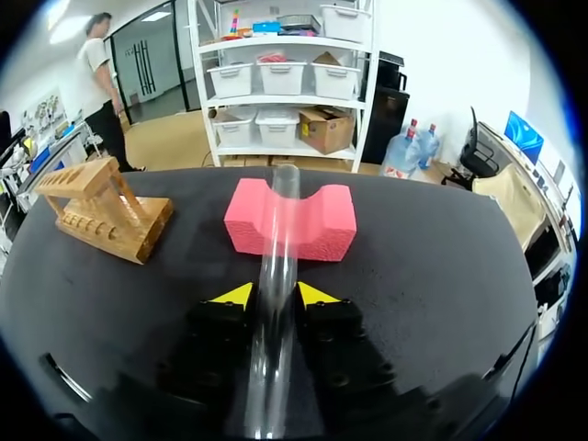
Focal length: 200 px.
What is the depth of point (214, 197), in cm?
18.7
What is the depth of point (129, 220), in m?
0.128
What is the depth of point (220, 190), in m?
0.195
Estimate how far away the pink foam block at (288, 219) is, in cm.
12.5
